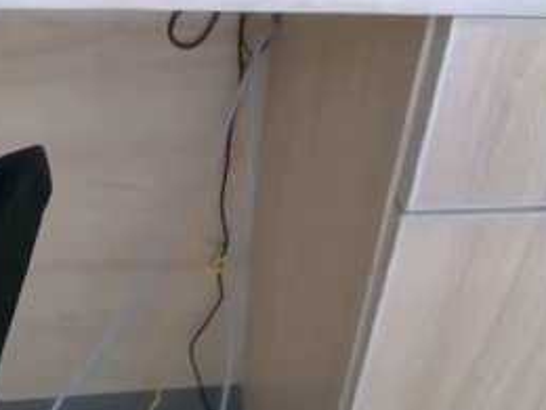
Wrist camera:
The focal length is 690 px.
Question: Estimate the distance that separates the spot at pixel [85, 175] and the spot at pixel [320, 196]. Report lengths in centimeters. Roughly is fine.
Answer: 44 cm

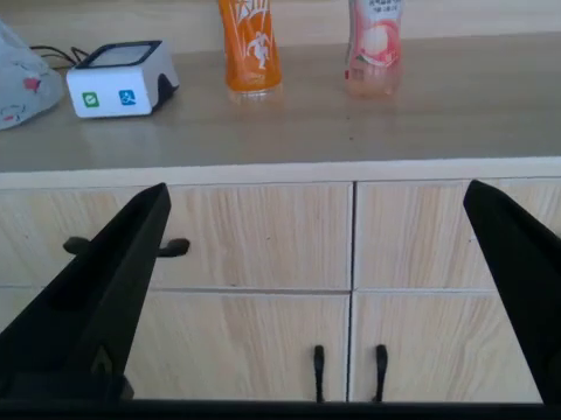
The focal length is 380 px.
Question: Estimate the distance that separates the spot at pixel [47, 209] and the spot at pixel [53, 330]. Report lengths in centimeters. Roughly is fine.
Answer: 35 cm

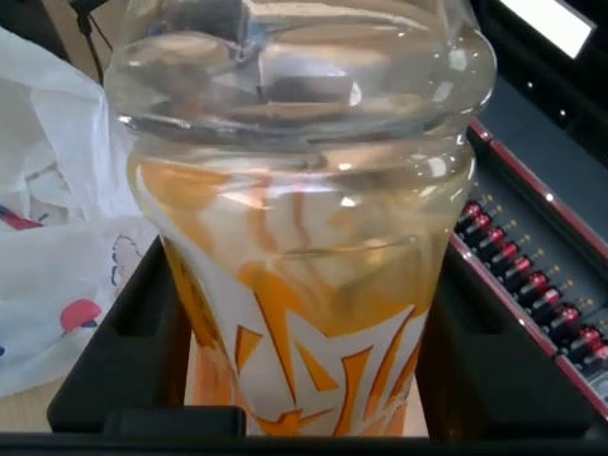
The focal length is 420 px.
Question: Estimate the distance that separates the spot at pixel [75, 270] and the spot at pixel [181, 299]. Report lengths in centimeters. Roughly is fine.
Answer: 18 cm

